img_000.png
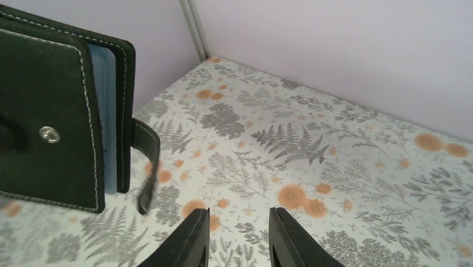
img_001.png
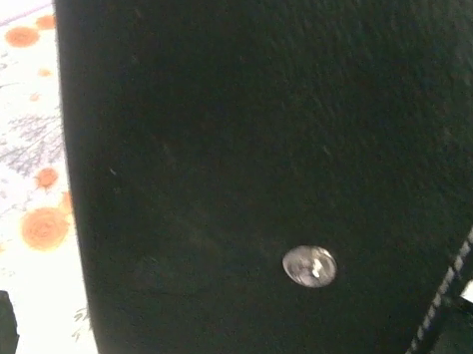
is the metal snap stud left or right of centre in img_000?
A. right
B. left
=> B
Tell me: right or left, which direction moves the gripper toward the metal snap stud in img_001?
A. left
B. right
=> B
